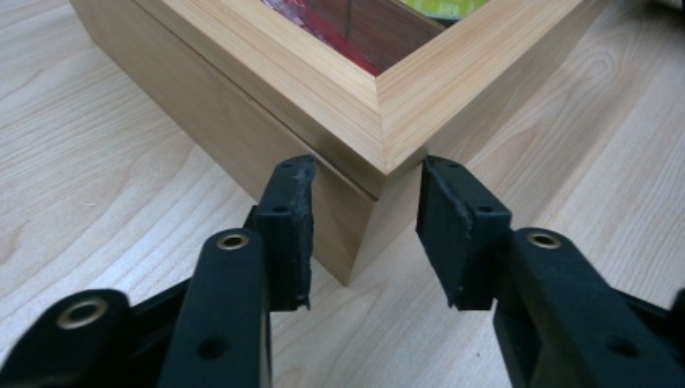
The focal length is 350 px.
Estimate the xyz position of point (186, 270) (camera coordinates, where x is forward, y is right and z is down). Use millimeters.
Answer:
(153, -68, 33)

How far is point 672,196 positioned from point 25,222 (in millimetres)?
338

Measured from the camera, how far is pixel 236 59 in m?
0.107

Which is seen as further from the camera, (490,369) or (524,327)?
(490,369)

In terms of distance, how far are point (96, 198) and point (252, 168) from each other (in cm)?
8.3

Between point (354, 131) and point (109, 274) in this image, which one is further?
point (109, 274)

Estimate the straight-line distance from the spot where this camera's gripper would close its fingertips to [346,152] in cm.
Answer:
1.3

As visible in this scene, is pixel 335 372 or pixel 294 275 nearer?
pixel 294 275

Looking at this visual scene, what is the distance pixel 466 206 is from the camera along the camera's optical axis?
0.254 ft

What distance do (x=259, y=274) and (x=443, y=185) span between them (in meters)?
0.049

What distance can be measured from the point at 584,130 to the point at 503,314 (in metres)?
0.202

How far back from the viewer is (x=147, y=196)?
17.0cm

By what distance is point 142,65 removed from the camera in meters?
0.178

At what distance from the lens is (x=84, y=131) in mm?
187

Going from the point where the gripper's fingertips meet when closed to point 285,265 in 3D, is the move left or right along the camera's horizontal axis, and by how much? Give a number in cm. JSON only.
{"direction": "left", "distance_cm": 1.8}

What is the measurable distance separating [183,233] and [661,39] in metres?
0.388

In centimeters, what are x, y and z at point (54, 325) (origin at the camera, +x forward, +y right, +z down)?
(5.3, -4.4, 2.0)

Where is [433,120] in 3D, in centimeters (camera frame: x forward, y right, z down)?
(9.3, 2.4, -2.0)

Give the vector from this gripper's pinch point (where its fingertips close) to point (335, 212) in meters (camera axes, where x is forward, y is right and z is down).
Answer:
(0.013, -0.007, 0.011)

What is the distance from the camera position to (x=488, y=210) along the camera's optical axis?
0.075 meters

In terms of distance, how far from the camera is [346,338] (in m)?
0.145

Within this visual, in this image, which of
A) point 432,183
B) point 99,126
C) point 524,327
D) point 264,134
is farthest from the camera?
point 99,126

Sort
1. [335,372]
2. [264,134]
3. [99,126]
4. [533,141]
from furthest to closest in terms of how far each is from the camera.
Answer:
[533,141] > [99,126] > [335,372] > [264,134]

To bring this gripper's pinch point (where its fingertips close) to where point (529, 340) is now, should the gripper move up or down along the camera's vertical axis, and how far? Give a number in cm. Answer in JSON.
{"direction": "down", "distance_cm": 3.3}

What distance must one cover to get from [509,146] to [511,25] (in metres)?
0.106

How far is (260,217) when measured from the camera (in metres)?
0.074

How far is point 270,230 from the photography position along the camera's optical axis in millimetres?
75
